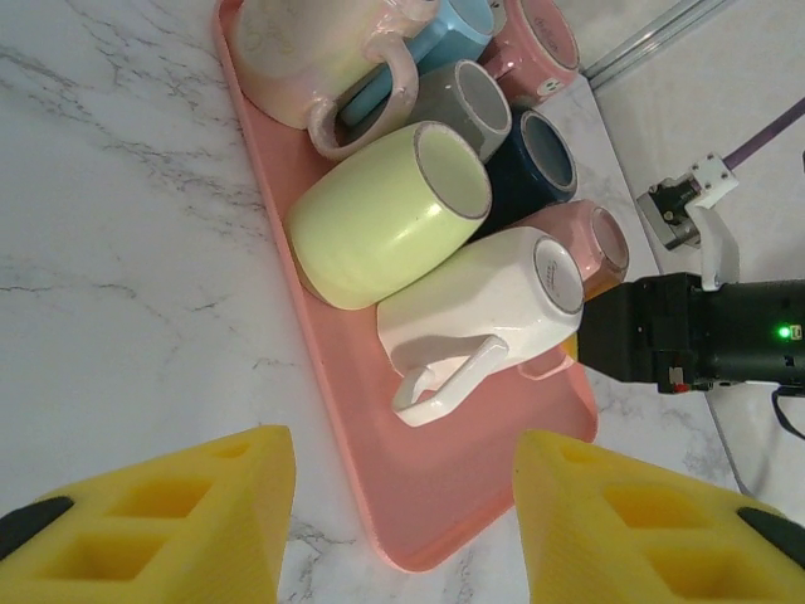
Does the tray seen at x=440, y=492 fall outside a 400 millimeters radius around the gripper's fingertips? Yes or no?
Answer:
no
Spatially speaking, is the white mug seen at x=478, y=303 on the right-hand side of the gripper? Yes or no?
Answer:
yes
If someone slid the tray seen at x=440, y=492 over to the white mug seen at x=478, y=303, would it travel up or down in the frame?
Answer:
up
